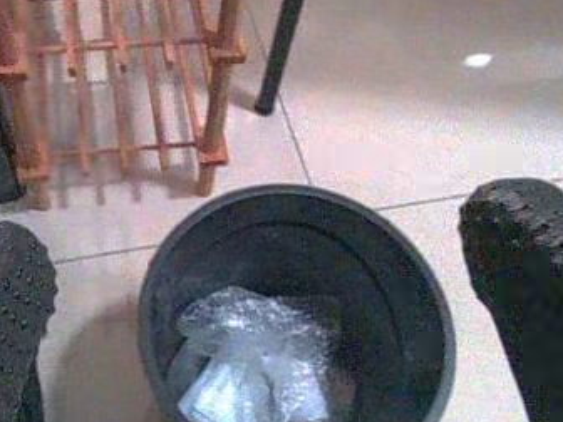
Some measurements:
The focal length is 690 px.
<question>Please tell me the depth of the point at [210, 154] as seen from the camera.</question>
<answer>Approximately 77.8 cm.</answer>
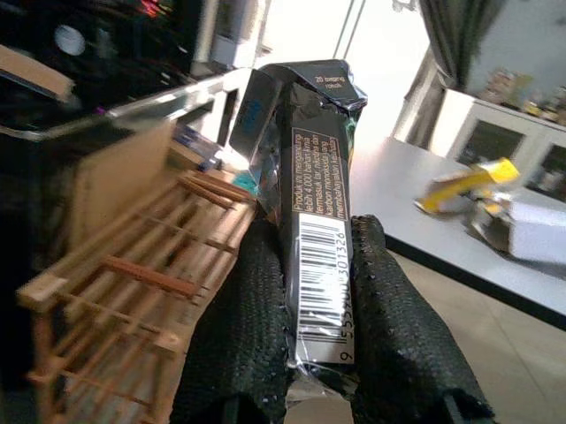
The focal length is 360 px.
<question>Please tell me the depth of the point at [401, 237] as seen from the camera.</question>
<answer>Approximately 45.6 cm.</answer>
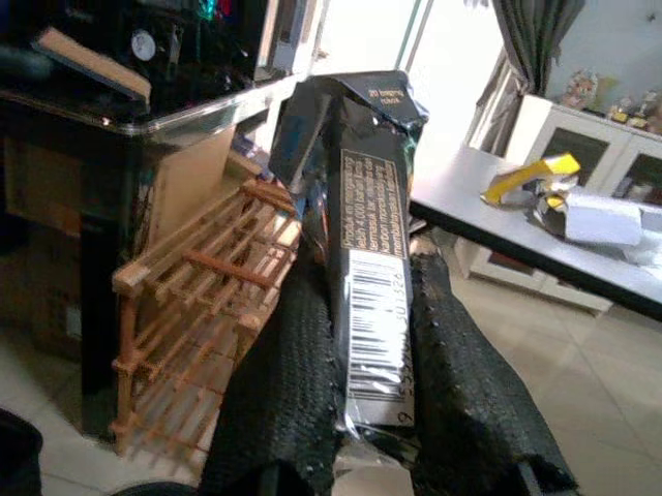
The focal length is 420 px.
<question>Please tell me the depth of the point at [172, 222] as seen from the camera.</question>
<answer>Approximately 85.2 cm.</answer>
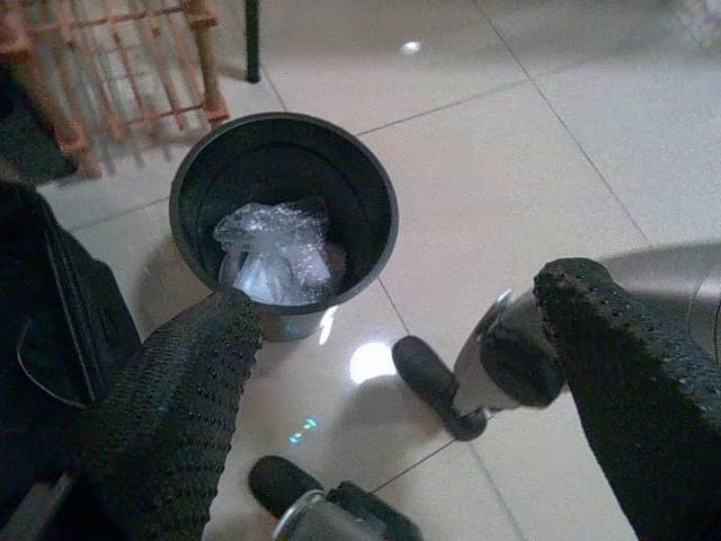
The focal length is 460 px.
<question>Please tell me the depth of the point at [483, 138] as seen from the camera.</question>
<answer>Approximately 89.9 cm.</answer>
